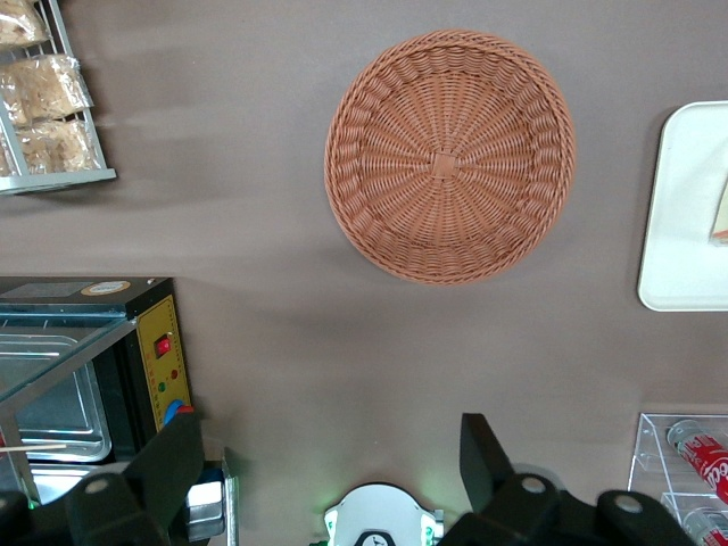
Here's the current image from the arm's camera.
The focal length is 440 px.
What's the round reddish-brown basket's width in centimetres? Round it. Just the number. 29
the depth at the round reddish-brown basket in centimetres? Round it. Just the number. 55
